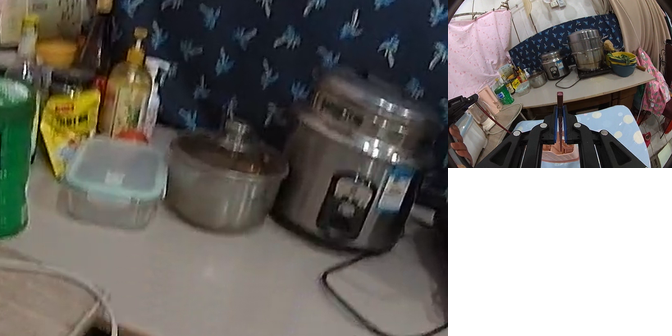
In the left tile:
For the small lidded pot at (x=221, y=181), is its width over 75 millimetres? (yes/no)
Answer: yes
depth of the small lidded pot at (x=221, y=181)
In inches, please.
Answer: Maybe 28.4 inches.
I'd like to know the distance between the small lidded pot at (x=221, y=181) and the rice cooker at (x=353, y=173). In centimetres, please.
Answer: That's roughly 19.4 centimetres.
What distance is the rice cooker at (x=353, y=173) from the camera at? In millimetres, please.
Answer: Close to 744 millimetres.
